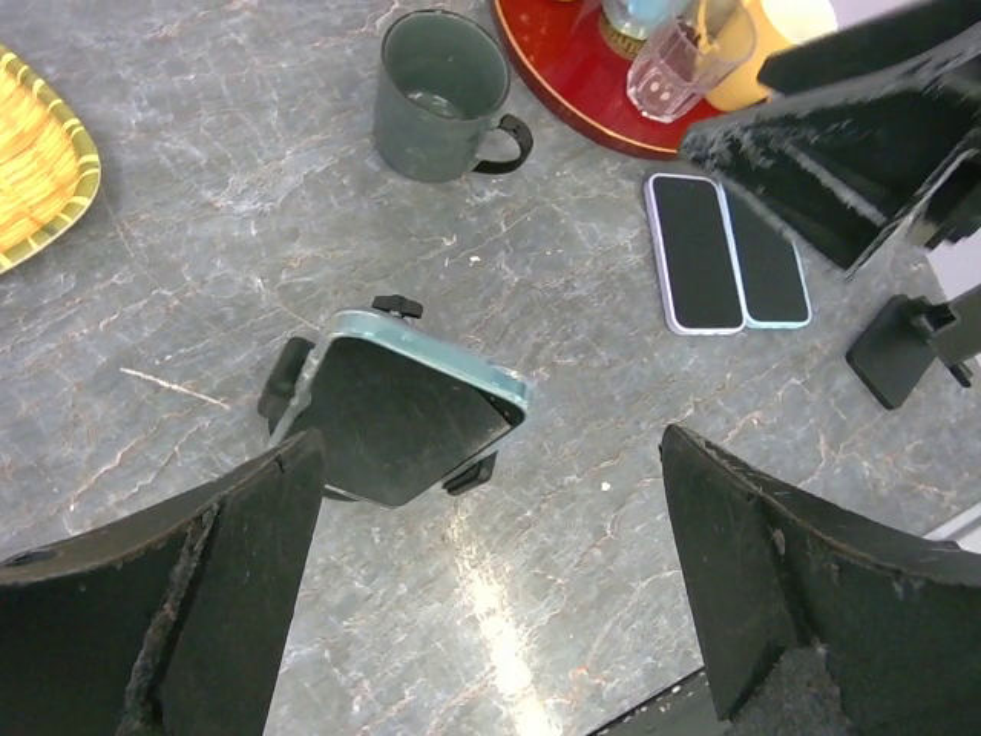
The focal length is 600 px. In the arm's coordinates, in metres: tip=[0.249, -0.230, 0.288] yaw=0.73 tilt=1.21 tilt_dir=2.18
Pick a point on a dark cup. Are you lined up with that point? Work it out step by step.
Dark cup: pixel (445, 77)
Spot straight below the gripper: (398, 501)
Error right in the image ~ 0.031 m
Error up in the image ~ 0.330 m
Image right, in the arm's axes = (cos(yaw), sin(yaw)) = (cos(0.73), sin(0.73)) = (0.745, 0.667)
Image up, in the arm's axes = (-sin(yaw), cos(yaw)) = (-0.667, 0.745)
Move = error right * image right + error up * image up = 0.031 * (0.745, 0.667) + 0.330 * (-0.667, 0.745) = (-0.197, 0.267) m
New position = tip + move = (0.249, -0.230) + (-0.197, 0.267) = (0.052, 0.037) m
Length of the move = sqrt((-0.197)**2 + 0.267**2) = 0.332 m
Lined up (within 0.02 m)? 0.332 >= 0.02, so no
